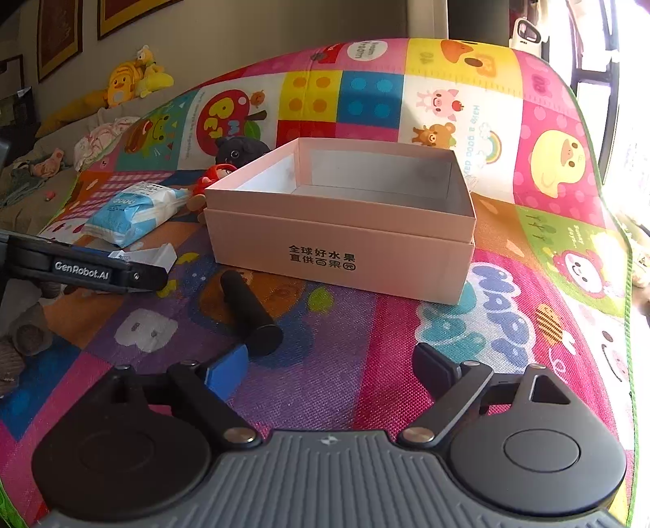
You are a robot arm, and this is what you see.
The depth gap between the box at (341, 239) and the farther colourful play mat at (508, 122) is 18 cm.
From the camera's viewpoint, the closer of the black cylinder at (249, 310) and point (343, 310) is the black cylinder at (249, 310).
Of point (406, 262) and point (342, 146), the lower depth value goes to point (406, 262).
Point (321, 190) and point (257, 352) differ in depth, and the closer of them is point (257, 352).
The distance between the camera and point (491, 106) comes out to 38 cm.
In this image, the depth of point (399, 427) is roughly 13 cm.
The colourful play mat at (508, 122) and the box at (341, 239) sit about 40 cm from each other.
